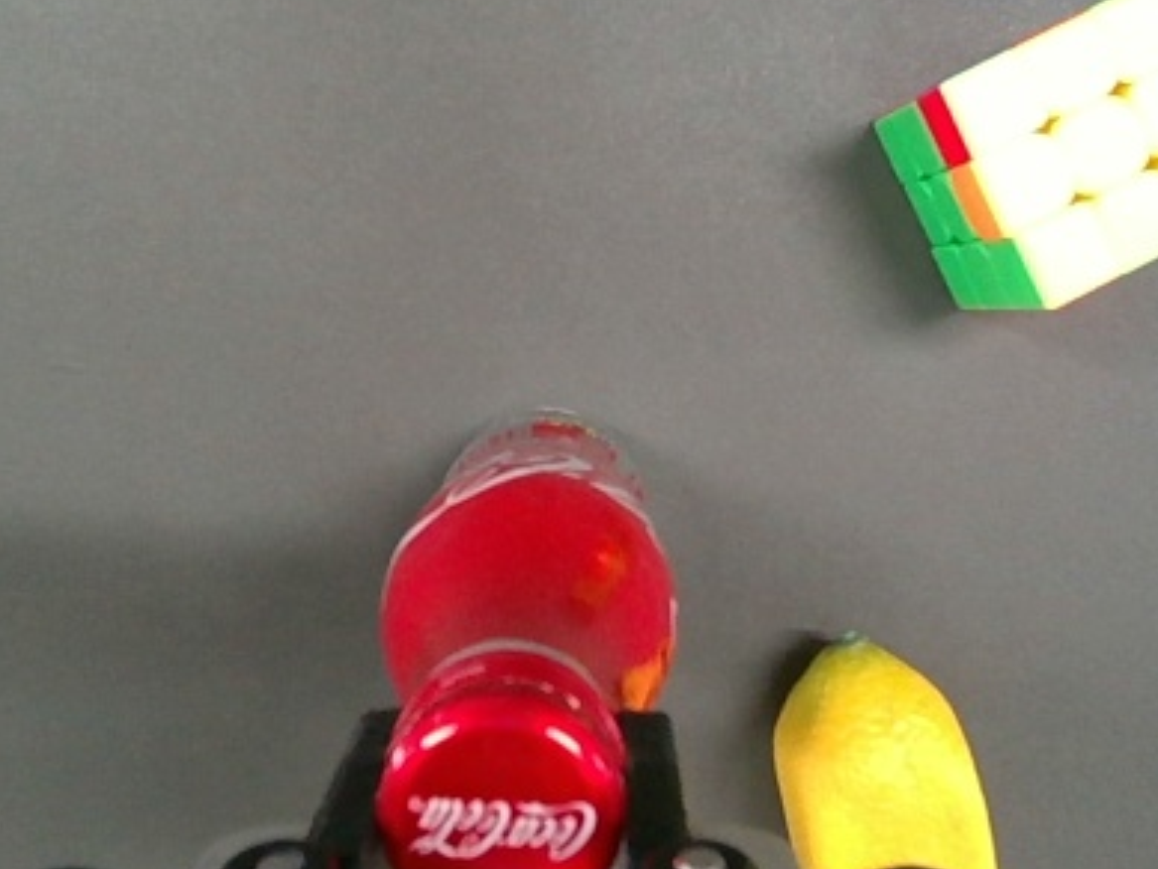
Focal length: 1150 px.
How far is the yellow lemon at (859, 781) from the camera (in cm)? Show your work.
True size ≈ 4.7 cm
Edge pixels: (782, 797), (974, 758)
Apparent size = sqrt((974 - 782)^2 + (797 - 758)^2) = 196 px
Distance from the camera = focal length * true size / apparent size = 1150 * 4.7 / 196 = 27.6 cm
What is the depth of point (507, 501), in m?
0.184
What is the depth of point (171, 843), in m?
0.311
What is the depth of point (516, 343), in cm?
30.3
